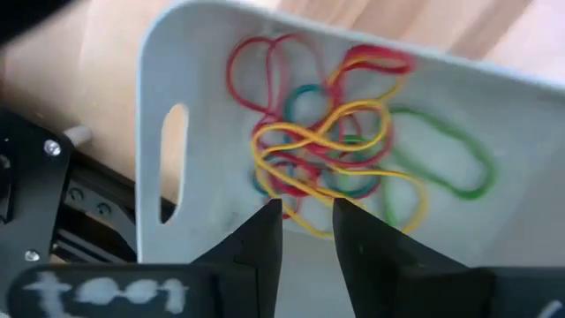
From where the picture was taken, the bin seen at (177,88) is about 4.2 in away.
The range from the camera to point (35,261) is 8.6 in.
The 3D distance between point (333,176) and the bin seen at (177,88) comes to 4.0 in.
The distance between the lens and point (273,101) is 6.4 in.
From the look of it, point (333,176) is 6.8 in from the camera.
